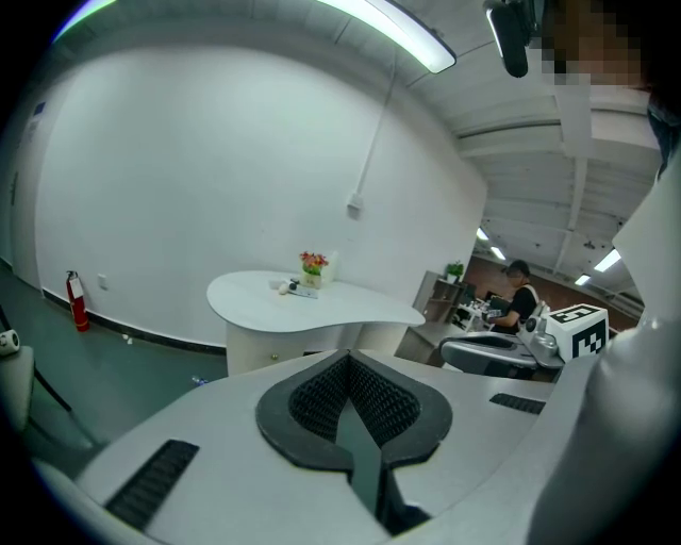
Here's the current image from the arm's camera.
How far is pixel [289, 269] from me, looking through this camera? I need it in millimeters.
Approx. 1005 millimetres

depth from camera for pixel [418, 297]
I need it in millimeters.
Approx. 1535 millimetres

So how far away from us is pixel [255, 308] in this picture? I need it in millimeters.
Approx. 516 millimetres

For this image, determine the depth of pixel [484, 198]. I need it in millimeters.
Approx. 1674 millimetres

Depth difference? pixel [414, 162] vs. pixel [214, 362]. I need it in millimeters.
Approx. 241 millimetres

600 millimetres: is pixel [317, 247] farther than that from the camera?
Yes

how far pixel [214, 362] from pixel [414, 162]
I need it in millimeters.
Approx. 2195 millimetres

